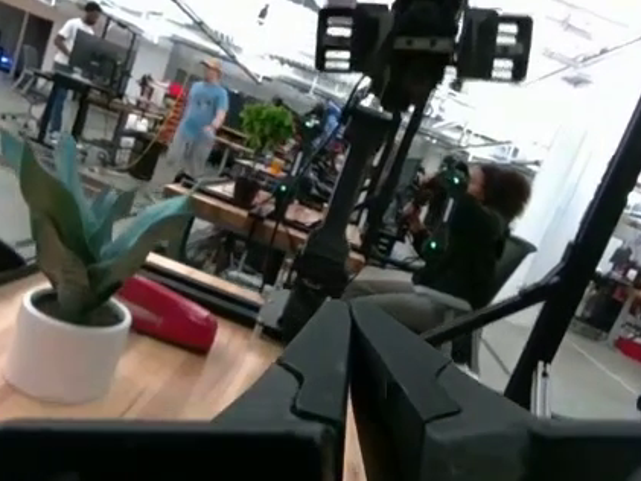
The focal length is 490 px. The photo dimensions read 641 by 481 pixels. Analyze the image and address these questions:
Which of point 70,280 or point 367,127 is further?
point 367,127

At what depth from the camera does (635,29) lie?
4.10 metres

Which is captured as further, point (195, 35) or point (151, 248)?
point (195, 35)

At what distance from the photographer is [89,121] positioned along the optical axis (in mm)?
5459

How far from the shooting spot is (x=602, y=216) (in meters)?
0.71

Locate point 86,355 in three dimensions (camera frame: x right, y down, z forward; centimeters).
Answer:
(-20.7, 10.2, 43.0)

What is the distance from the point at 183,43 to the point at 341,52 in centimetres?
543.4

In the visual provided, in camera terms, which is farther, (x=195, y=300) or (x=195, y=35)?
(x=195, y=35)

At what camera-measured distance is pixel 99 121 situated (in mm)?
5440

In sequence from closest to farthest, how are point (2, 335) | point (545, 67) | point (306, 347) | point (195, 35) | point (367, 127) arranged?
point (306, 347), point (2, 335), point (367, 127), point (545, 67), point (195, 35)

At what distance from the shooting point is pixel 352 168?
0.71 m

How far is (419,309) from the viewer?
6.465 feet

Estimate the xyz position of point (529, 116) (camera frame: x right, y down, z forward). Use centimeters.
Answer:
(208.1, -123.9, 493.9)

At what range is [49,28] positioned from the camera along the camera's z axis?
5221 millimetres

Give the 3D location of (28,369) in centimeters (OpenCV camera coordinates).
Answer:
(-25.5, 11.2, 42.3)

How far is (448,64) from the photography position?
17.43 inches

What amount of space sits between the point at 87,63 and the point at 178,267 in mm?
5297

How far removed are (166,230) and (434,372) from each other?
0.38m

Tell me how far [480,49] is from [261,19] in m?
5.30

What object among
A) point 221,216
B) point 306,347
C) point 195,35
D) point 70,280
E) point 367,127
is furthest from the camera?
point 195,35

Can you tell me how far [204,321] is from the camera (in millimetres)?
624

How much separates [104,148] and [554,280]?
5.61 metres

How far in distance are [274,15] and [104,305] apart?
5.38m
